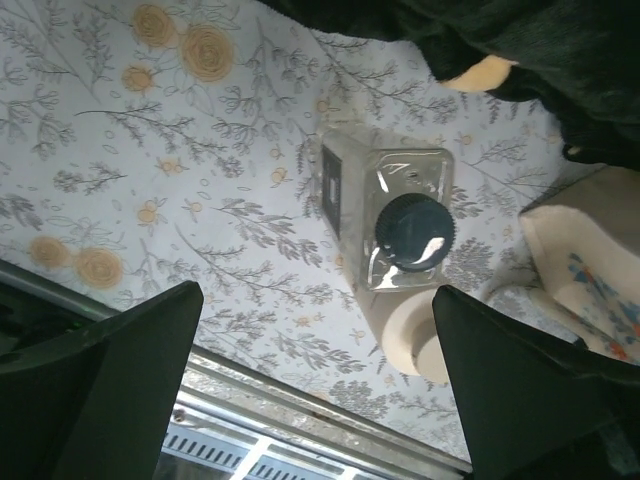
**how much further back is the spot at 176,49 compared to the spot at 356,190**
About 9.1 cm.

**Does the spot at 44,206 appear deeper in the image than the spot at 301,320? True or false?**
False.

**Guess how far the spot at 277,174 is from the lens.**
About 33.3 cm.

**Distance of the spot at 553,377 from the lens?**
About 7.4 cm.

**How far from the camera would you say the spot at 86,156 is?**
About 30.3 cm.

**For the log: distance between the spot at 86,156 and the spot at 356,190?**
About 23.4 cm.

